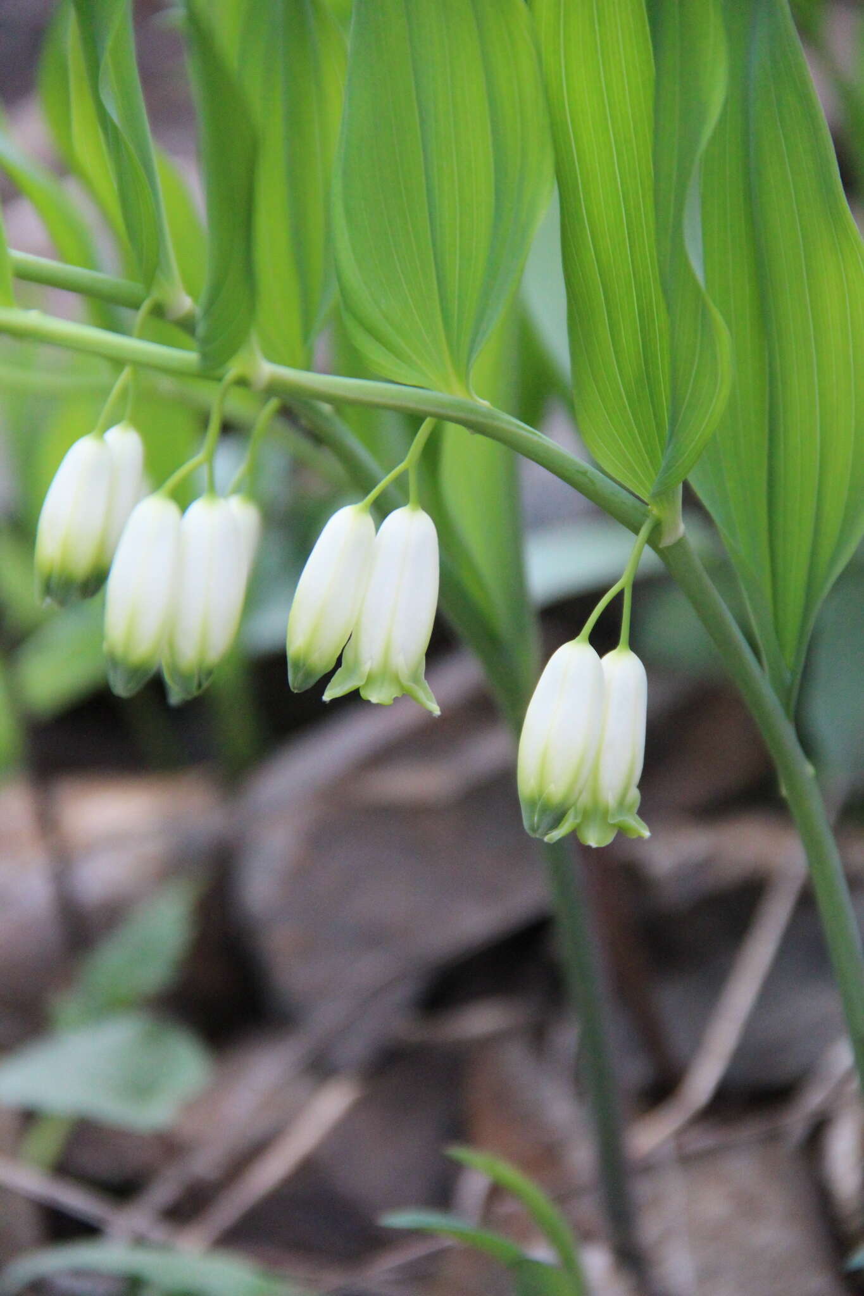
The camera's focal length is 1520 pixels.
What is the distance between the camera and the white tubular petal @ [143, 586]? 150mm
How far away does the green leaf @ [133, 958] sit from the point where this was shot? 280mm
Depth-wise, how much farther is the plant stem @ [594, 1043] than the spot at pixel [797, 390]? 57mm
